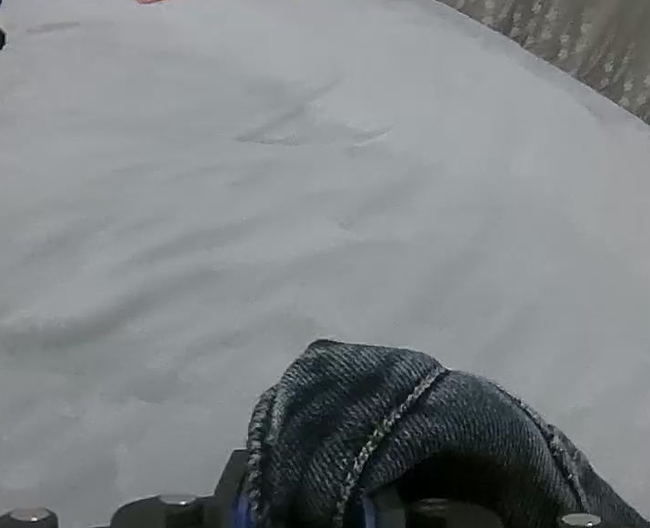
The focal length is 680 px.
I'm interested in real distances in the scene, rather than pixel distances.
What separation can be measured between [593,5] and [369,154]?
198.4 cm

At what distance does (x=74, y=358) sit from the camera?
0.254m

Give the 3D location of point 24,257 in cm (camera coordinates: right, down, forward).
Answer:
(-13.8, -0.4, 29.0)

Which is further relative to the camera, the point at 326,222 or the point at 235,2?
the point at 235,2

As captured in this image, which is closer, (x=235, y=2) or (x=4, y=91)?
(x=4, y=91)

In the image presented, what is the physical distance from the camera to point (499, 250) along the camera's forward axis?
0.484 metres

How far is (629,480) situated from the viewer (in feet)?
1.066

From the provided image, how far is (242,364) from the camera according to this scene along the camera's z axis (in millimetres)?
287

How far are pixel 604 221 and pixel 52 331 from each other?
0.556m

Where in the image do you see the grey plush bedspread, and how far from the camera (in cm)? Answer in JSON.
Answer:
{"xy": [118, 188], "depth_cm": 36.3}

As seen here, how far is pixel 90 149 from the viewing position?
0.386 m

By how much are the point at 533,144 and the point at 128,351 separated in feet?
2.004

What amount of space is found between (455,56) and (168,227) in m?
0.735

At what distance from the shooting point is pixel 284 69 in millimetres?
628

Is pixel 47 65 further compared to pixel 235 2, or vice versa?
pixel 235 2

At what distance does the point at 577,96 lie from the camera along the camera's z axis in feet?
3.827

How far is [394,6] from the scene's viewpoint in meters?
1.120

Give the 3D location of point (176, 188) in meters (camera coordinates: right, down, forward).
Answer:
(-0.085, -0.044, 0.383)
